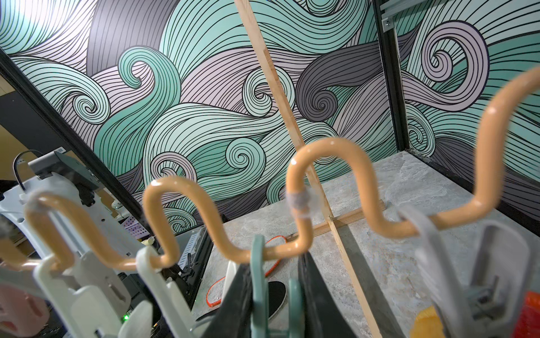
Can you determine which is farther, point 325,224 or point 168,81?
point 168,81

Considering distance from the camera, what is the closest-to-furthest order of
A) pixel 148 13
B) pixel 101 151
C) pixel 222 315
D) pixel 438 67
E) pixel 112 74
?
pixel 222 315, pixel 438 67, pixel 148 13, pixel 112 74, pixel 101 151

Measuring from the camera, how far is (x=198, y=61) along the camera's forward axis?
1.901ft

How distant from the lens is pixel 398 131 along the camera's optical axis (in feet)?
2.09

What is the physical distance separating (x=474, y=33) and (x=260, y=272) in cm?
52.2

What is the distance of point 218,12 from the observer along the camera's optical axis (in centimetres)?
53.1

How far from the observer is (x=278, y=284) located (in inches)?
17.64

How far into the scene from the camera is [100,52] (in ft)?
1.89

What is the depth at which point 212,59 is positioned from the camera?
577 millimetres

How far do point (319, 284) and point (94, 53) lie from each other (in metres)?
0.84

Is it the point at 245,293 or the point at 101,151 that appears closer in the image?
the point at 245,293

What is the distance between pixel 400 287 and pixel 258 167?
0.51 m

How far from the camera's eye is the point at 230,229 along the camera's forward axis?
28.41 inches

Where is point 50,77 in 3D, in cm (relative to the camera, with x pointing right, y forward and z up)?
(-71.9, 60.5, 26.7)

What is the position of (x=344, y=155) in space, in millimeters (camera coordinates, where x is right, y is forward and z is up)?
(26, 71, 4)

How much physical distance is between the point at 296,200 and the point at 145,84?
72.7 cm

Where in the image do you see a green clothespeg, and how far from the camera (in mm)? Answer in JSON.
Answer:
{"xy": [259, 263], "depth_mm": 78}

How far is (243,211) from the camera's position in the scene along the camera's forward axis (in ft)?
2.62
